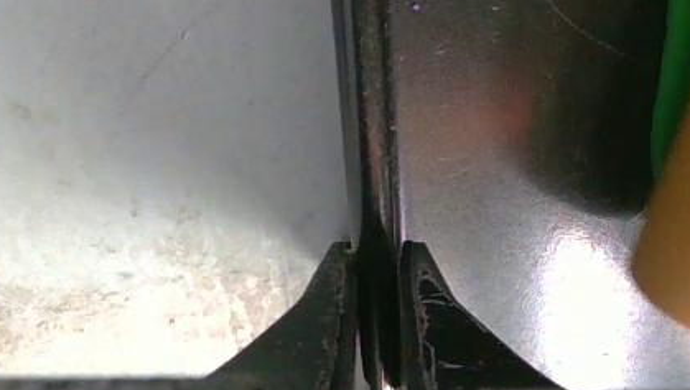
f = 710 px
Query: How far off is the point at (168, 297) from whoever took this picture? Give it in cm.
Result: 14.6 cm
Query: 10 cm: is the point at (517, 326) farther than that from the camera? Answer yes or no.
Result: yes
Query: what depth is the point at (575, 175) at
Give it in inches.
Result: 6.3 in
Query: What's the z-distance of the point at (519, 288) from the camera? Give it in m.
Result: 0.174 m
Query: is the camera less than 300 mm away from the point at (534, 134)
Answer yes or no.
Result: yes
